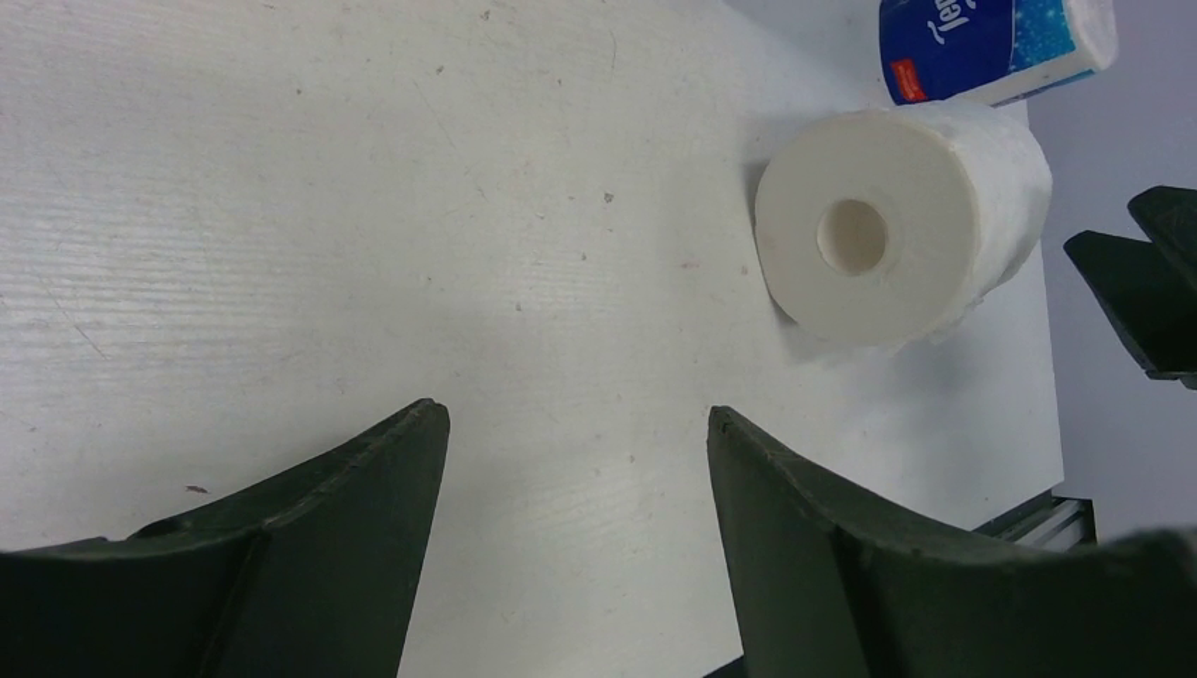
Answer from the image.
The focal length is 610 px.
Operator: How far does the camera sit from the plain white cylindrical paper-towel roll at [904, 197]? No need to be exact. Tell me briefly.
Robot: Close to 27 cm.
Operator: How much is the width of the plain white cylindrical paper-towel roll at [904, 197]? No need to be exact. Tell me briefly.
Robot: Around 14 cm across.
